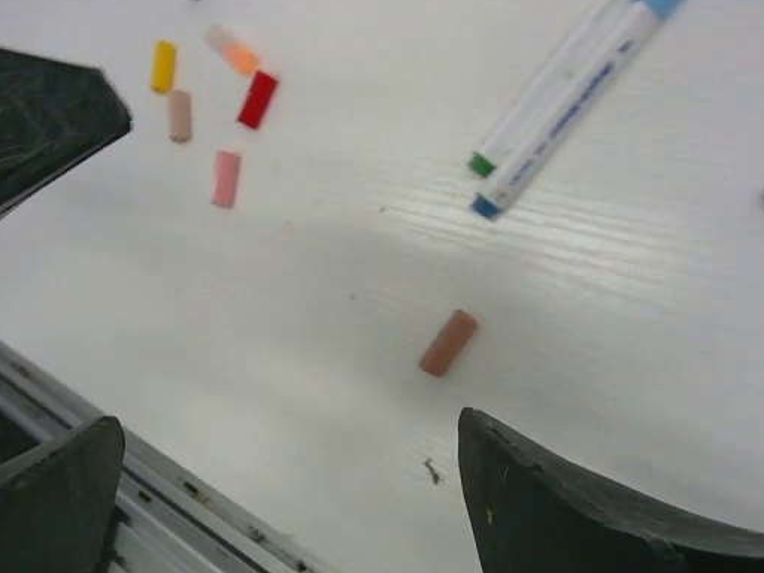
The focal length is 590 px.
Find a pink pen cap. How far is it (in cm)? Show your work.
Position in the image: (227, 161)
Opposite edges: (222, 206), (228, 152)
Apparent size = sqrt((228 - 222)^2 + (206 - 152)^2) = 54 px
True size ≈ 3.1 cm
Depth = focal length * true size / apparent size = 590 * 3.1 / 54 = 33.9 cm
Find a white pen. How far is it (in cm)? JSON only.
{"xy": [539, 149], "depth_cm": 23.7}
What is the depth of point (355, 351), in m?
0.29
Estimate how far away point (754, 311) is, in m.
0.20
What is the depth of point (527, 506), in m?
0.10
